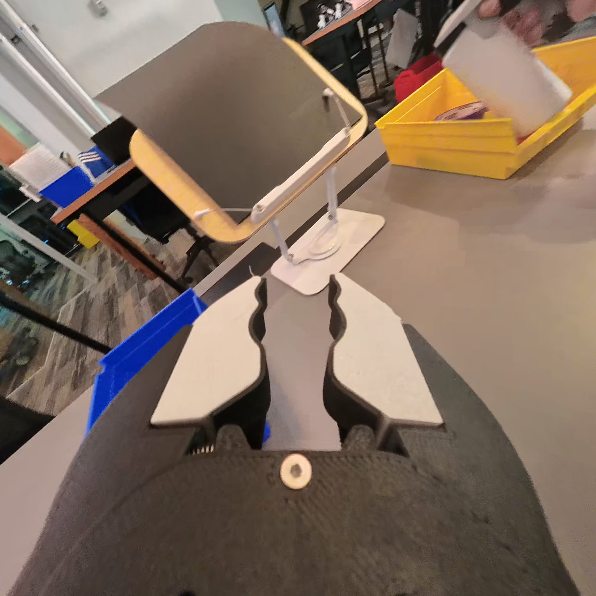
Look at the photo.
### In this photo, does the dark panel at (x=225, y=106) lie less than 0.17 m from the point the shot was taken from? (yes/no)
no

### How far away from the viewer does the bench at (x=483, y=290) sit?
about 0.324 m

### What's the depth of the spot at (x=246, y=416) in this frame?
about 0.071 m

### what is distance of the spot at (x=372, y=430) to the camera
about 0.063 m

